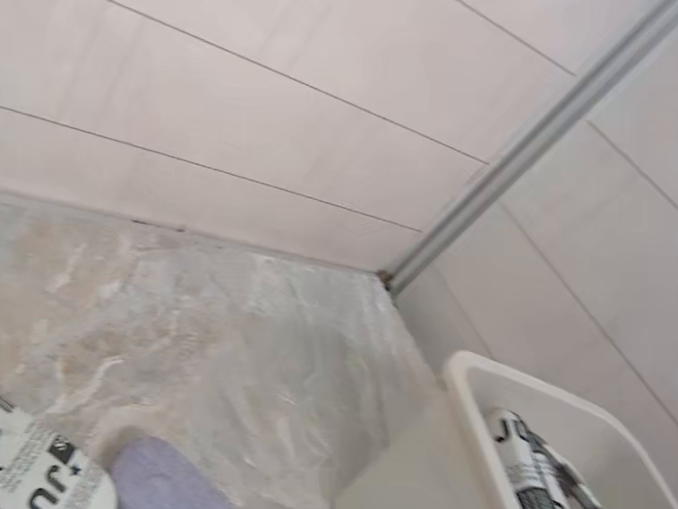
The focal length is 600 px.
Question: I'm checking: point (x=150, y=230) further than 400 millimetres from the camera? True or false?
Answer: true

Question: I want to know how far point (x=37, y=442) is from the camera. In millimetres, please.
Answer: 347 millimetres

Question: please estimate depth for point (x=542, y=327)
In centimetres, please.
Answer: 79.2 centimetres

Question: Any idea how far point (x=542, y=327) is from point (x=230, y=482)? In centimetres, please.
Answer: 45.7 centimetres

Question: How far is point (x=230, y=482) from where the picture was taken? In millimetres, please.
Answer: 476 millimetres

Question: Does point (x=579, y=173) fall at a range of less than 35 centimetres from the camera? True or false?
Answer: false

